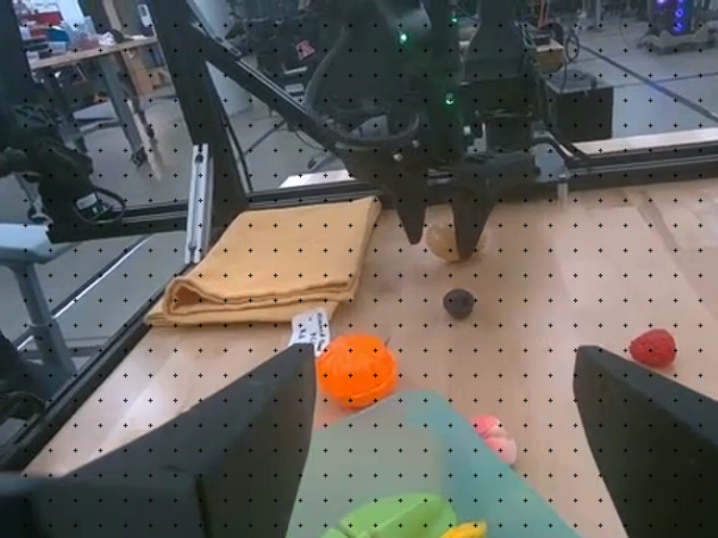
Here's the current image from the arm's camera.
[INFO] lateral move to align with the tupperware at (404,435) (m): 0.010 to the left
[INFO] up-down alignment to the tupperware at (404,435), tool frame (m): 0.135 down
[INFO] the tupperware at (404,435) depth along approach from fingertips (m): 0.159
